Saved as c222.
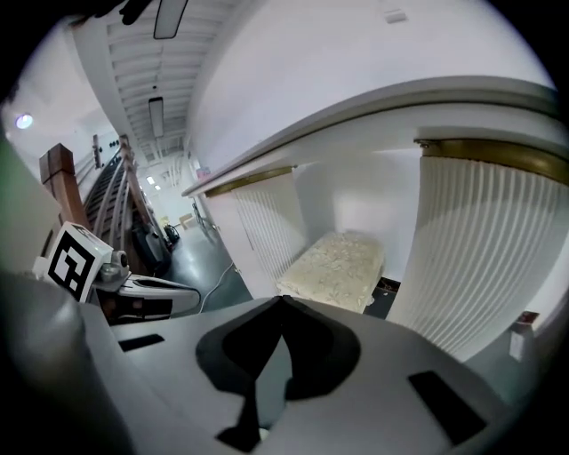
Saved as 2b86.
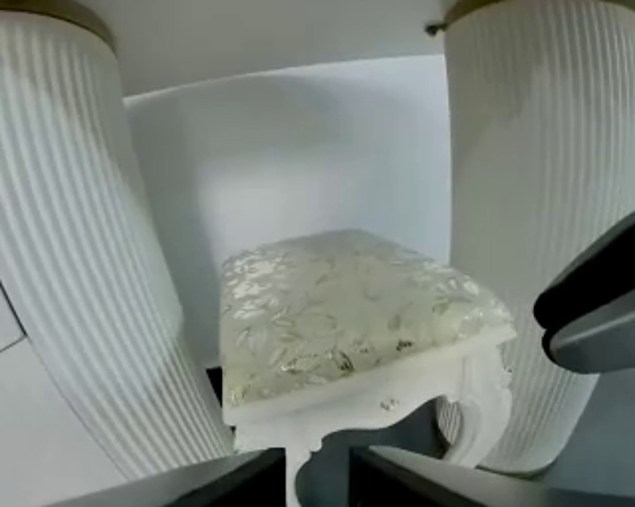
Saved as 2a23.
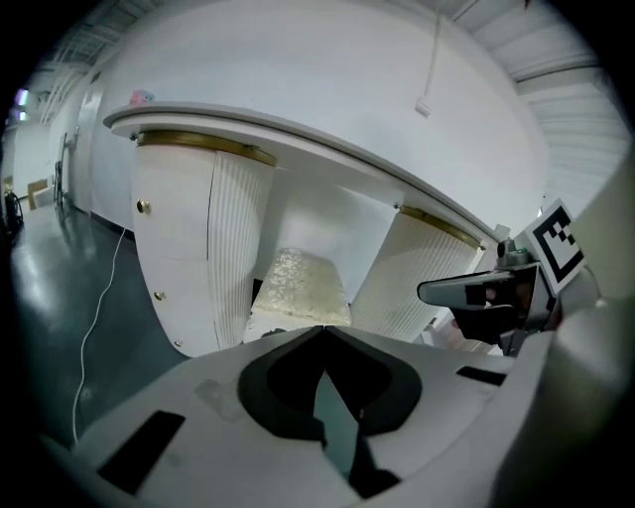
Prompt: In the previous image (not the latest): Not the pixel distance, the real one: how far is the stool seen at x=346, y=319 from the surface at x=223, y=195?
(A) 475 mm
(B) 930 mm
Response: A

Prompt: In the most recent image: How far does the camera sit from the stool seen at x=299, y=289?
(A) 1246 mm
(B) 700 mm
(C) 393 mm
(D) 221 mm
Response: C

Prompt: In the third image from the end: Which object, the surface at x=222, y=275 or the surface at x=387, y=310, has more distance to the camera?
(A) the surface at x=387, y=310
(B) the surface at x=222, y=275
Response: B

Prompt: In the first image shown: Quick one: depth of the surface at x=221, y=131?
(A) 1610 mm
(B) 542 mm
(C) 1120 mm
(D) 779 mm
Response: C

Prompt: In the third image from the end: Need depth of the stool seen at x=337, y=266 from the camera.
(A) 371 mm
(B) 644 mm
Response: A

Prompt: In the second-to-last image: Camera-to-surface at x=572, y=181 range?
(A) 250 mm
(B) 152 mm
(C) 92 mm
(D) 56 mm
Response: A

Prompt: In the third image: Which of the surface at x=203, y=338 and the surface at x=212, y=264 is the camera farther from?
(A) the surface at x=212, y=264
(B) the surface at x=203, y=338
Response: B

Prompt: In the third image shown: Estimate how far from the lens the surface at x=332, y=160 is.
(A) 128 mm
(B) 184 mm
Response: B

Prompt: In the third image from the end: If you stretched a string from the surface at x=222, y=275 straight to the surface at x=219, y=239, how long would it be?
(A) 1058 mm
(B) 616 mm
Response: A

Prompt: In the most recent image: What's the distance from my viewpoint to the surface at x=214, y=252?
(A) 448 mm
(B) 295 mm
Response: B

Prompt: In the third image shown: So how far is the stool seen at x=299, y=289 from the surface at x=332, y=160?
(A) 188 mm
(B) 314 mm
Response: B

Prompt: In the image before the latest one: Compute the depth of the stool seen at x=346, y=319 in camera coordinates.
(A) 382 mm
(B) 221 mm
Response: B

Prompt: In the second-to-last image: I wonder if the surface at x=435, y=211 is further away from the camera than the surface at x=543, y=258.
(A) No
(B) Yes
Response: B

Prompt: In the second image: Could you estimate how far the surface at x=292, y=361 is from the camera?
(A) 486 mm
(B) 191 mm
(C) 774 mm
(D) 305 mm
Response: B

